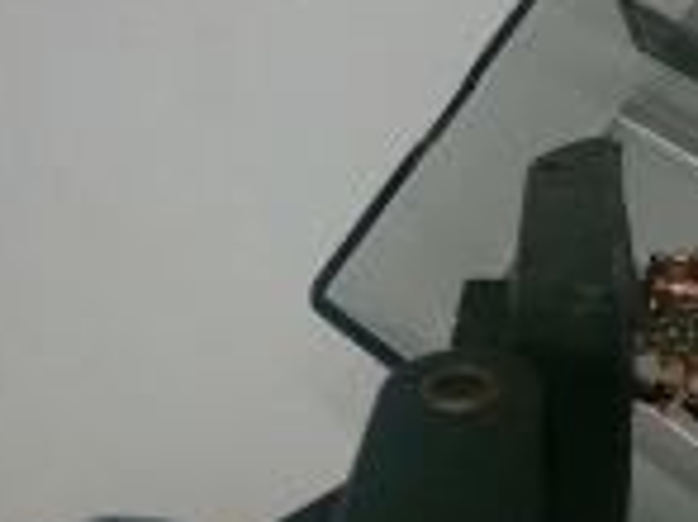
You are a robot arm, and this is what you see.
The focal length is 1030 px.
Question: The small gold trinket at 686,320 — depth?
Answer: 0.091 m

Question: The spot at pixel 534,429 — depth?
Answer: 0.068 m

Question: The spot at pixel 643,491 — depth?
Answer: 0.153 m

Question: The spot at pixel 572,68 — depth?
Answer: 0.148 m

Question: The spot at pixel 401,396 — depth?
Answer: 0.073 m

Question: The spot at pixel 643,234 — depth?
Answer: 0.160 m

